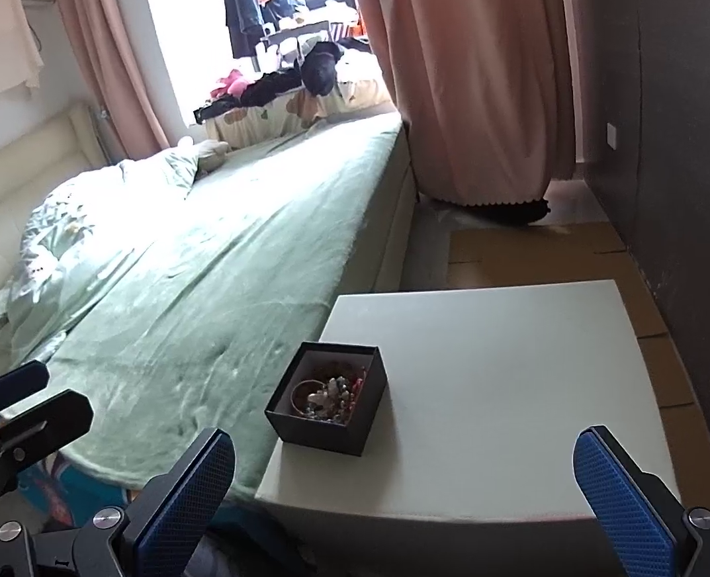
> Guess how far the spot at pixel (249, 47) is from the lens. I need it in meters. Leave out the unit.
2.082
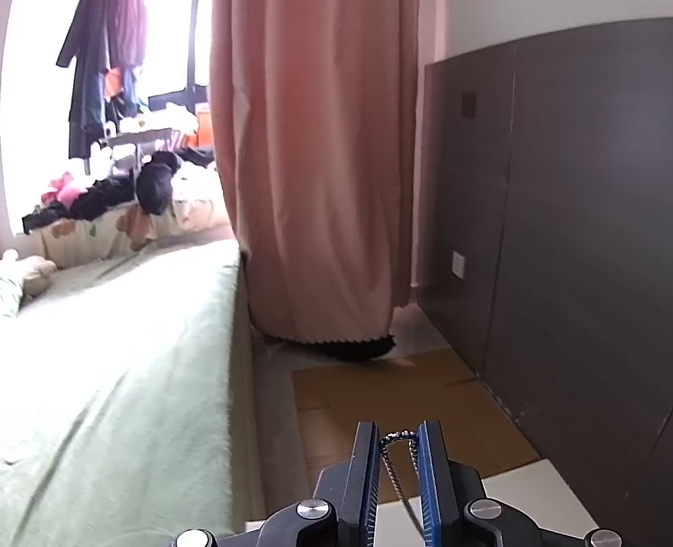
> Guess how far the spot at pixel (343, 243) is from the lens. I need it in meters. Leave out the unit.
1.445
